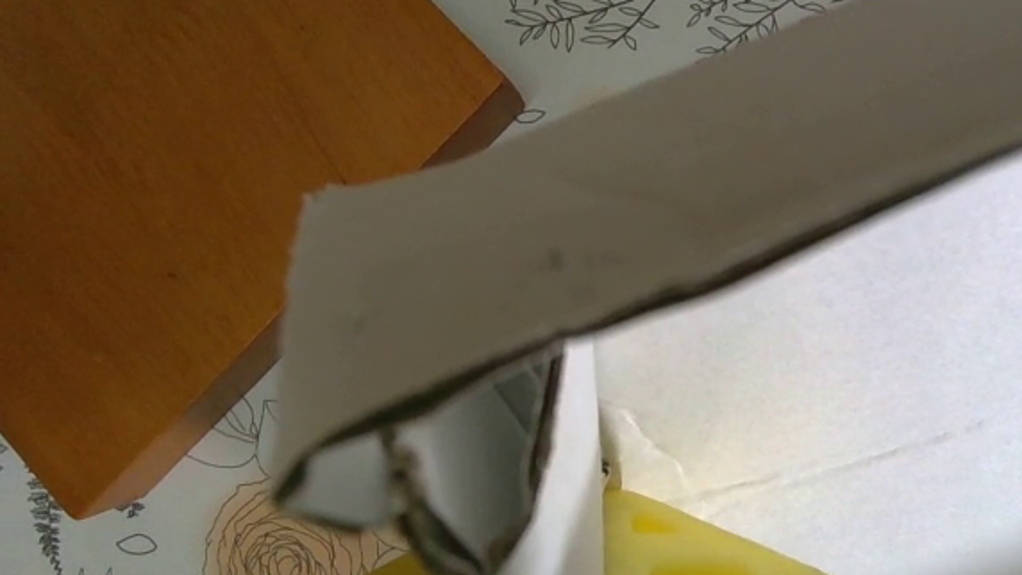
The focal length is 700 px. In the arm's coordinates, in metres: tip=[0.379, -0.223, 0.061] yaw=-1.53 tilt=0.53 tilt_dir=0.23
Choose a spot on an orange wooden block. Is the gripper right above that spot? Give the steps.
Orange wooden block: pixel (161, 149)
Going straight down, the gripper lands at: (607, 482)
Error right in the picture ≈ -0.084 m
Error up in the picture ≈ 0.062 m
Picture right, in the arm's axes = (cos(yaw), sin(yaw)) = (cos(-1.53), sin(-1.53)) = (0.041, -0.999)
Picture up, in the arm's axes = (-sin(yaw), cos(yaw)) = (0.999, 0.041)
Move = error right × picture right + error up × picture up = -0.084 × (0.041, -0.999) + 0.062 × (0.999, 0.041) = (0.058, 0.086) m
Target = tip + move = (0.379, -0.223) + (0.058, 0.086) = (0.437, -0.137) m
Length of the move = √(0.058² + 0.086²) = 0.104 m
Lined up (within 0.02 m)? 0.104 ≥ 0.02, so no
